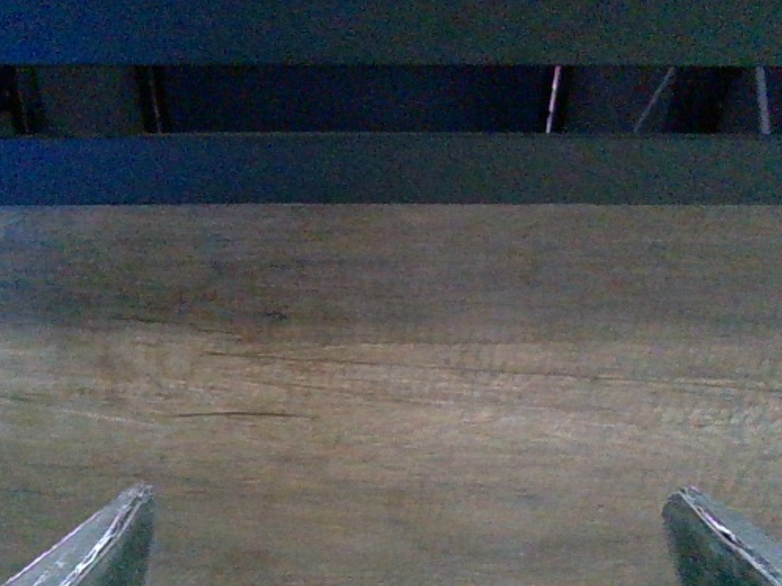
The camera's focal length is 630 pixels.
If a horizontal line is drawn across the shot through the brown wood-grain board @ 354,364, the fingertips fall below it.
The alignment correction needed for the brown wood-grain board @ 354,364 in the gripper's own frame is 0.8 cm to the left and 8.2 cm down.
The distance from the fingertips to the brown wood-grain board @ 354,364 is 20.9 cm.
